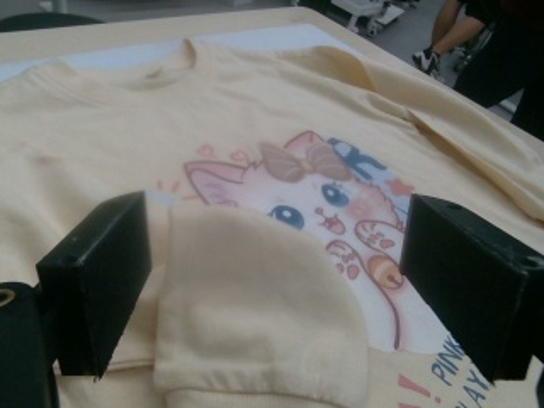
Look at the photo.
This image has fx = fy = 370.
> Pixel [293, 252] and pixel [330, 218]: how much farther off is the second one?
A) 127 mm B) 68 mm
B)
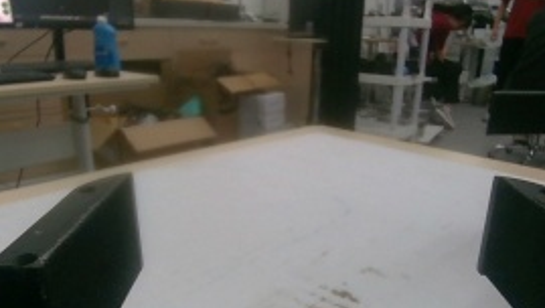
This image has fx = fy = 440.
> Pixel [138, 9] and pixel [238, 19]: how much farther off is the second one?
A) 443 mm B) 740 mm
A)
